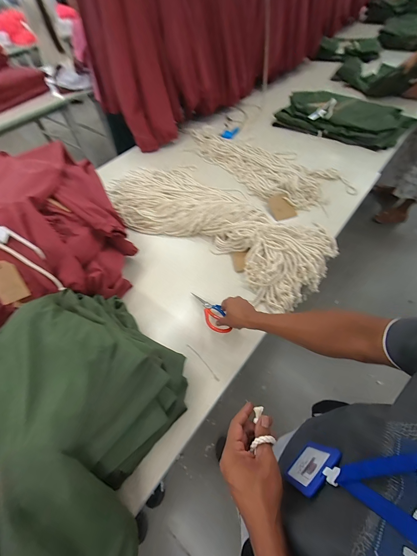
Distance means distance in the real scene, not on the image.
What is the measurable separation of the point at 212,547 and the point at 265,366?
768 mm

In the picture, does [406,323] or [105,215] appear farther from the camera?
[105,215]

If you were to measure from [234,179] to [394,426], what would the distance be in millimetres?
1076

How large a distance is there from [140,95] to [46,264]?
99.5 centimetres

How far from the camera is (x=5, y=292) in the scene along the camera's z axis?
0.591 metres

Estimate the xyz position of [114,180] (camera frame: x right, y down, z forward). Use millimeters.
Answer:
(-458, -473, 1184)

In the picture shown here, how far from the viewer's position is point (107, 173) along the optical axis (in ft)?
3.980

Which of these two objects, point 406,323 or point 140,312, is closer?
point 406,323

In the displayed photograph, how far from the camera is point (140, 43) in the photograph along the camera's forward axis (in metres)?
1.044

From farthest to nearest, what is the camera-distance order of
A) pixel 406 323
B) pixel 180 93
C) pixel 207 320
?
pixel 180 93 → pixel 207 320 → pixel 406 323

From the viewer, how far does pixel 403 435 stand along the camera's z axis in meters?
0.218

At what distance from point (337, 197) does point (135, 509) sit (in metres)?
1.165

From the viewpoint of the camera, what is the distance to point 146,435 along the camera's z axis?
47.9 cm

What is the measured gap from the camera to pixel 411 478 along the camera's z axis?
19.2cm

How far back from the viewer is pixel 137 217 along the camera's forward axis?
984 mm

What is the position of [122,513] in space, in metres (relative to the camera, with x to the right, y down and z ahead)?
(-0.157, 0.433, 0.447)

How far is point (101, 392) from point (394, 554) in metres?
0.434

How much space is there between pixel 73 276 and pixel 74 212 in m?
0.198

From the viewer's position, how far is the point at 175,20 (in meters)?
1.093

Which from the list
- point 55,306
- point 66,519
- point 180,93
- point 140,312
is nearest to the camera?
point 66,519

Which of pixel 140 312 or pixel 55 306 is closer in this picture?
pixel 55 306

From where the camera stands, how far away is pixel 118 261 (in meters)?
0.778

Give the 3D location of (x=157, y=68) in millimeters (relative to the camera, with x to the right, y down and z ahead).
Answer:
(-232, -958, 1114)
